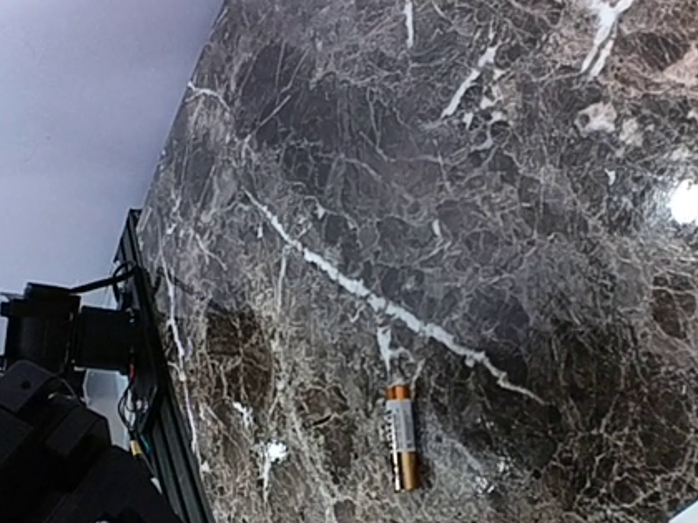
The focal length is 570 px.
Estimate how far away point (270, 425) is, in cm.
32.7
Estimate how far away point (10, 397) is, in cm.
12.9
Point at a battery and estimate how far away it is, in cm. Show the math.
Pixel: (399, 397)
Opposite edges: (395, 384), (409, 491)
Span in the image = sqrt((409 - 395)^2 + (491 - 384)^2) = 108 px
Actual span: about 4.3 cm
Distance from the camera = focal length * actual span / span in the image = 570 * 4.3 / 108 = 22.7 cm
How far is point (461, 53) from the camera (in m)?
0.227
